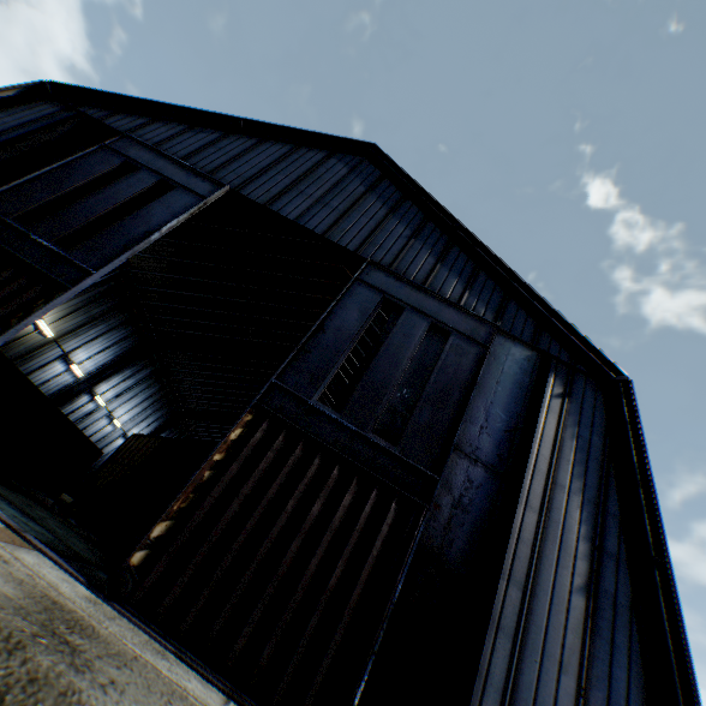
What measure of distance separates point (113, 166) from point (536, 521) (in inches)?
644

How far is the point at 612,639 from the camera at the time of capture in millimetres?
8031

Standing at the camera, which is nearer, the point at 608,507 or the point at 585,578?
the point at 585,578

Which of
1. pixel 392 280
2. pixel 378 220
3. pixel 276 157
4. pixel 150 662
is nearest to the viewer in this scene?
pixel 150 662

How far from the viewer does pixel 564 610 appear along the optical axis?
814 centimetres

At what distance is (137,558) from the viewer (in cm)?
701

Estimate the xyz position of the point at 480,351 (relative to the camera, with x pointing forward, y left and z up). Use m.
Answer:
(11.29, -3.71, 0.08)

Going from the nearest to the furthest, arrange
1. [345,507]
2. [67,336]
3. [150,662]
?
1. [150,662]
2. [345,507]
3. [67,336]

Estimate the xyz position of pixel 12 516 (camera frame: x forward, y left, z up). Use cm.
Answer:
(778, 695, -333)

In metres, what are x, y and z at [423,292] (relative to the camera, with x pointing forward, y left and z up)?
(12.17, -2.21, 1.95)

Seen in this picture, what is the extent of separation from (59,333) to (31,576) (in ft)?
71.9

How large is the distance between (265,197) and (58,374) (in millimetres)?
20054

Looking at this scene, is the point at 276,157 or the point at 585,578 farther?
the point at 276,157

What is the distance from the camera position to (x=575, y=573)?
858 cm

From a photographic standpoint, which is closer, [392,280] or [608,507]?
[608,507]

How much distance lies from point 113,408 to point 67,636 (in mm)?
31286

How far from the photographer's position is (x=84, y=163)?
12427mm

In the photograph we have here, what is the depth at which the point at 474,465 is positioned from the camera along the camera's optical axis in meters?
9.46

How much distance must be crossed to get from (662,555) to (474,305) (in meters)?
7.63

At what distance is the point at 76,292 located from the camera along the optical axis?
9785 millimetres

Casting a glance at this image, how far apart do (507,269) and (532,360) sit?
11.8ft

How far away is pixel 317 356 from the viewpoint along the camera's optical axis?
10088mm

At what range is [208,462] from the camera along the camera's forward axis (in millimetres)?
8107
